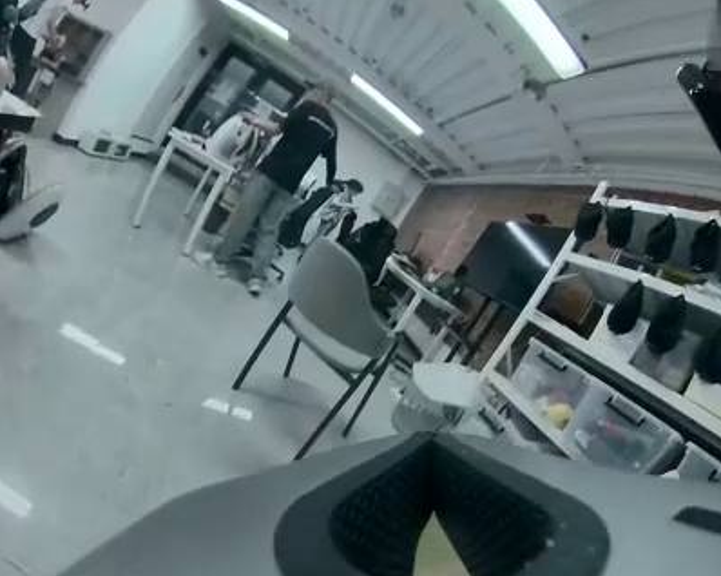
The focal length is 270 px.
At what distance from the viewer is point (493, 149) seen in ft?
11.242

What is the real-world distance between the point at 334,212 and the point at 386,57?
2.397 meters

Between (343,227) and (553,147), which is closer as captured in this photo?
(553,147)

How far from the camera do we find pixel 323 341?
3.638ft

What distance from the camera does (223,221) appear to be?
3269mm

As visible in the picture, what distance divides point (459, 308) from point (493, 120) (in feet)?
7.897

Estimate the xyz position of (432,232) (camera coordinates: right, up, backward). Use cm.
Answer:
(116.5, 93.7, -441.7)

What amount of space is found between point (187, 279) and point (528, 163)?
4027mm

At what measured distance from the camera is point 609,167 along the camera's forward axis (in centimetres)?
175.9

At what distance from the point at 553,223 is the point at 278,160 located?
2.563 meters

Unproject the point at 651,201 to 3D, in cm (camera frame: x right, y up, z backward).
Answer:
(228.8, 75.6, -139.2)

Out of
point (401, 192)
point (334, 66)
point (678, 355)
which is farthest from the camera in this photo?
point (401, 192)

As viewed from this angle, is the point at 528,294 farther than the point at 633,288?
Yes

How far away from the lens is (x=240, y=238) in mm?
2171

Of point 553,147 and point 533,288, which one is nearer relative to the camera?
point 533,288

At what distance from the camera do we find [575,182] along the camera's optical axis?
2.148 meters

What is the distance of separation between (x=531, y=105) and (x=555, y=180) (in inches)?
33.44

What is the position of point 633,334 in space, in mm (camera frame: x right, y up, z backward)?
(1185, -203, -825)

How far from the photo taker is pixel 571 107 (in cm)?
180.2

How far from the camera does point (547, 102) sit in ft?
6.458

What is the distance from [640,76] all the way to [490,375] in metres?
2.424

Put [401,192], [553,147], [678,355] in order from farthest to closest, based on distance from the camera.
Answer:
[401,192] > [553,147] > [678,355]

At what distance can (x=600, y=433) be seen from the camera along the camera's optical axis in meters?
0.720
